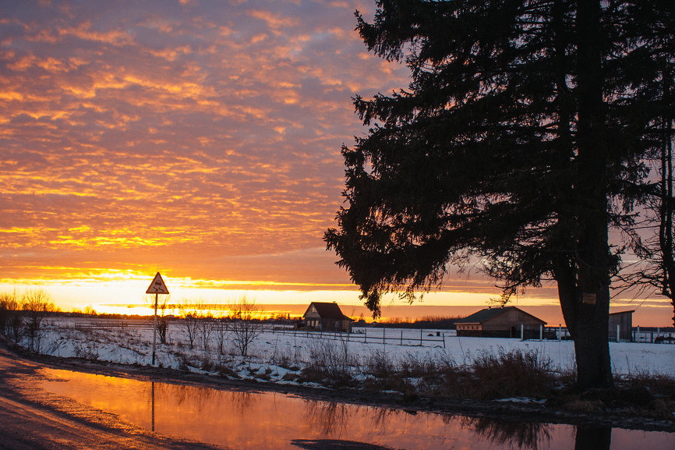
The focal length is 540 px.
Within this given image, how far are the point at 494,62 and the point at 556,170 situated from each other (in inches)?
125

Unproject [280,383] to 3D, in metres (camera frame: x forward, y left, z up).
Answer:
(14.73, 1.59, -4.43)

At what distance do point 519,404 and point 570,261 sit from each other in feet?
10.5

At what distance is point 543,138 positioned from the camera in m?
12.1

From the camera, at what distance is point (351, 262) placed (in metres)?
12.8

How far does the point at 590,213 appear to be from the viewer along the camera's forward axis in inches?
394

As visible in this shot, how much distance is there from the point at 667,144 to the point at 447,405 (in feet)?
27.0

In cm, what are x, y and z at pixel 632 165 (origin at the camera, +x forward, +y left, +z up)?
(1029, -565, 112)

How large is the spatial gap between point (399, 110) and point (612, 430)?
8025 millimetres

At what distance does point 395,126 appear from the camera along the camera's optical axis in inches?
513

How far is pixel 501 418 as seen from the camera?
9.68 m

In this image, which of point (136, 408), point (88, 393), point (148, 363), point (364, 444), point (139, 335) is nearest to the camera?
point (364, 444)

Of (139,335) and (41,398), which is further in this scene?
(139,335)

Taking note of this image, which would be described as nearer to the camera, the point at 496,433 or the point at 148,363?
the point at 496,433

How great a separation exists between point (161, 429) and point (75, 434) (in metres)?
1.19

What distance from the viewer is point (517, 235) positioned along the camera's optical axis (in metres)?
11.4

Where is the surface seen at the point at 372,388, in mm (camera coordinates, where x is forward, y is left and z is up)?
(13588, -899, -4232)

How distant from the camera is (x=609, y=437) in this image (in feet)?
26.6

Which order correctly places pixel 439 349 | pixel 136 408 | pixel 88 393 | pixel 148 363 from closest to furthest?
pixel 136 408
pixel 88 393
pixel 148 363
pixel 439 349

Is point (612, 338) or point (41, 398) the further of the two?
point (612, 338)

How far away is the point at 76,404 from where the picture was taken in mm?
10143

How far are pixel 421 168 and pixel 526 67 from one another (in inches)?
113

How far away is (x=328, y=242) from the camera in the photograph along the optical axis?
520 inches
